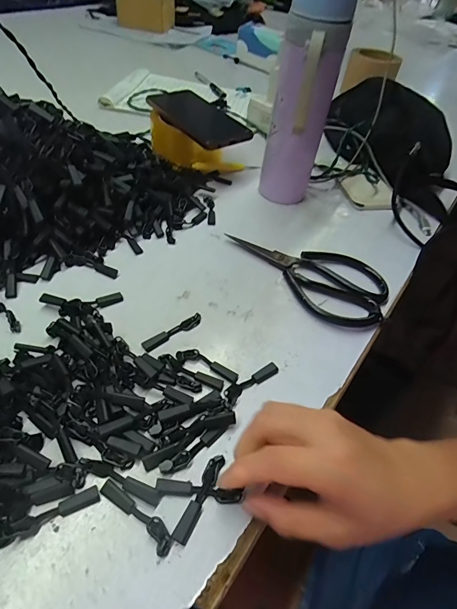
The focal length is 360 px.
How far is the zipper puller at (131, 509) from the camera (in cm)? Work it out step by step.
Edges: (106, 480), (170, 549)
Physical size parallel to the image plane ~ 5.9 cm
Size in pixels = sqrt((170 - 106)**2 + (549 - 480)**2) = 94 px
Distance = focal length * physical size / size in pixels = 360 * 5.9 / 94 = 22.6 cm
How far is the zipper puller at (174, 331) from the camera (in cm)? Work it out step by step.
Edges: (143, 349), (201, 317)
Physical size parallel to the image plane ~ 5.9 cm
Size in pixels = sqrt((201 - 143)**2 + (349 - 317)**2) = 66 px
Distance = focal length * physical size / size in pixels = 360 * 5.9 / 66 = 32.2 cm
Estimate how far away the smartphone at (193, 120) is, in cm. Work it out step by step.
Edges: (146, 98), (252, 138)
Physical size parallel to the image plane ~ 15.5 cm
Size in pixels = sqrt((252 - 146)**2 + (138 - 98)**2) = 113 px
Distance = focal length * physical size / size in pixels = 360 * 15.5 / 113 = 49.4 cm
